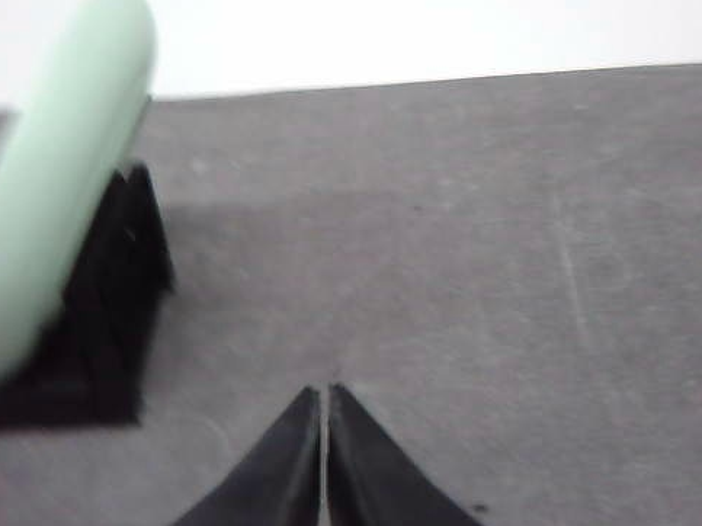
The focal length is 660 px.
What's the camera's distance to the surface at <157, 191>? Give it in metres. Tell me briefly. The scene depth at the surface at <157, 191> is 0.513 m.
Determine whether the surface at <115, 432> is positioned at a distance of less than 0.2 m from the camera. No
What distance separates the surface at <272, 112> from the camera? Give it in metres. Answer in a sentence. The camera's distance to the surface at <272, 112> comes out to 0.650 m.
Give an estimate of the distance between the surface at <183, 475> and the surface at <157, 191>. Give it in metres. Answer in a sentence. Between the surface at <183, 475> and the surface at <157, 191>, the distance is 0.291 m.
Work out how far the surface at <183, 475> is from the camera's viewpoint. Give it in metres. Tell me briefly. The depth of the surface at <183, 475> is 0.275 m.
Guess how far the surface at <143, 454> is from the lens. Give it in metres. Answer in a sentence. The range from the camera to the surface at <143, 454> is 0.287 m.
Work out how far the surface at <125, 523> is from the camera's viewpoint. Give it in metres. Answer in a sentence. The surface at <125, 523> appears at a camera distance of 0.258 m.
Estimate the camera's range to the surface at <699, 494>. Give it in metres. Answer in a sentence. The range from the camera to the surface at <699, 494> is 0.257 m.
